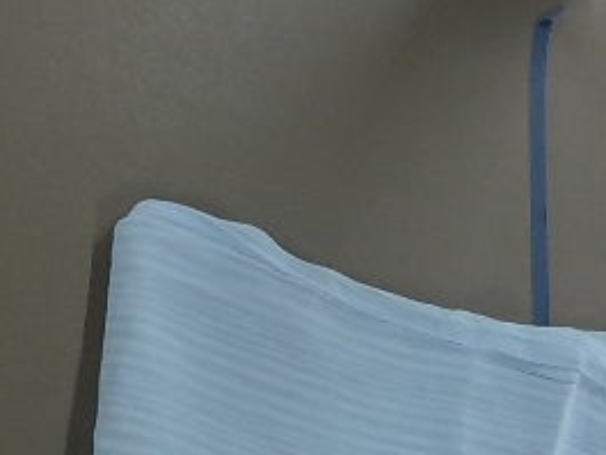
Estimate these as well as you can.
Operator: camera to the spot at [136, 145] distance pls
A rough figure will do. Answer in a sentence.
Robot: The spot at [136, 145] is at a depth of 39 cm.
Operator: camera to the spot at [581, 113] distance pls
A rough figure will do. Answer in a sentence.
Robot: The spot at [581, 113] is at a depth of 54 cm.
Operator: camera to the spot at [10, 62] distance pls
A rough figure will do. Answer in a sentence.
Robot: The spot at [10, 62] is at a depth of 37 cm.
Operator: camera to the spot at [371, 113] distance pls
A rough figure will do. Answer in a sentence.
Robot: The spot at [371, 113] is at a depth of 46 cm.
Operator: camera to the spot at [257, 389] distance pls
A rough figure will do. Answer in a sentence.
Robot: The spot at [257, 389] is at a depth of 39 cm.
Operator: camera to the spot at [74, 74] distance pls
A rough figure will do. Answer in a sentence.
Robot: The spot at [74, 74] is at a depth of 39 cm.
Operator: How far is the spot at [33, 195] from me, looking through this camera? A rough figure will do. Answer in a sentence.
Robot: In this image, the depth of the spot at [33, 195] is roughly 36 cm.
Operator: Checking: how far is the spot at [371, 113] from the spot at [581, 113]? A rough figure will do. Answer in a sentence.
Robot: The direct distance between the spot at [371, 113] and the spot at [581, 113] works out to 13 cm.
